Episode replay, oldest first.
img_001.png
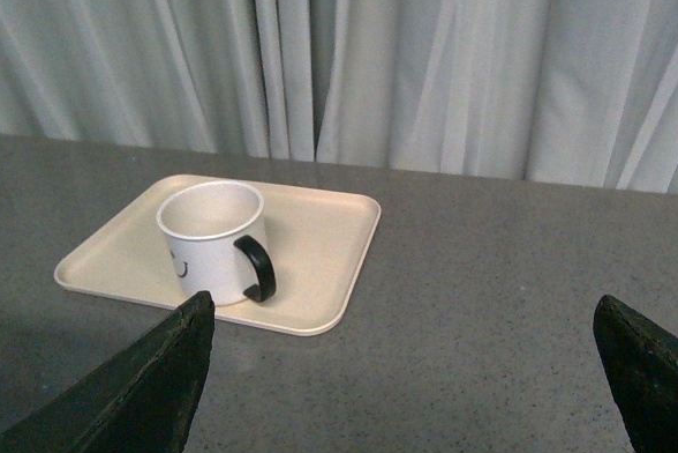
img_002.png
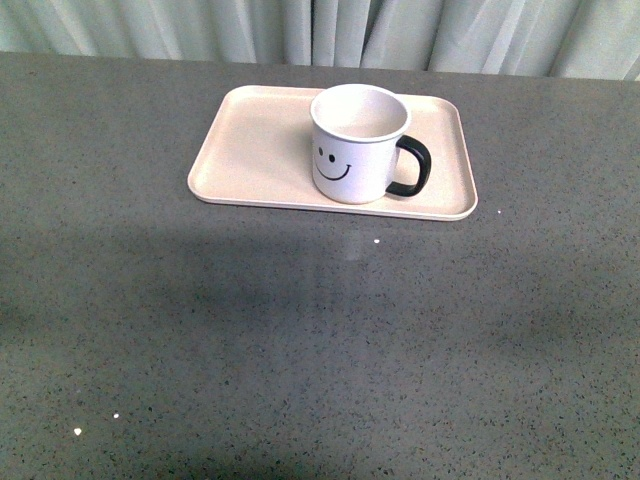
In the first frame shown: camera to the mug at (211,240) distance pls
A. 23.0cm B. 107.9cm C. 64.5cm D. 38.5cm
D
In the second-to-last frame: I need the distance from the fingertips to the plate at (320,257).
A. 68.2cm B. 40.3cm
B
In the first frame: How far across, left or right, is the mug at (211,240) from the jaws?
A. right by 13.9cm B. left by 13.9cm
B
